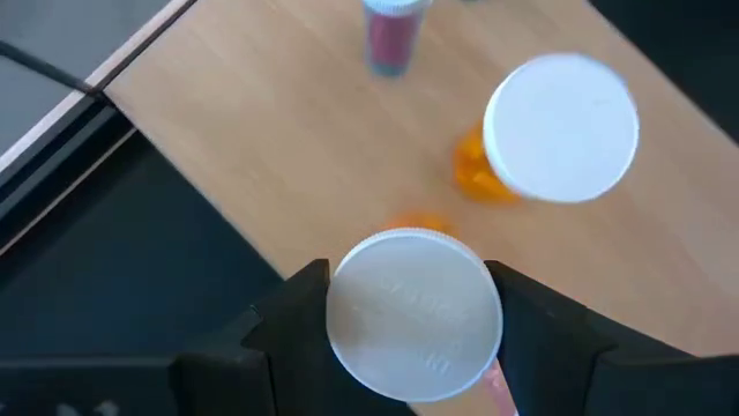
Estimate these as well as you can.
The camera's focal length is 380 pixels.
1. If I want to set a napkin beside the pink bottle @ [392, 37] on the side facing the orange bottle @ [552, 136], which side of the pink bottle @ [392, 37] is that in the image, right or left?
Right.
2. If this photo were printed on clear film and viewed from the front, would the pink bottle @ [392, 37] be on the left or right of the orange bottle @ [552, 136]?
Left.
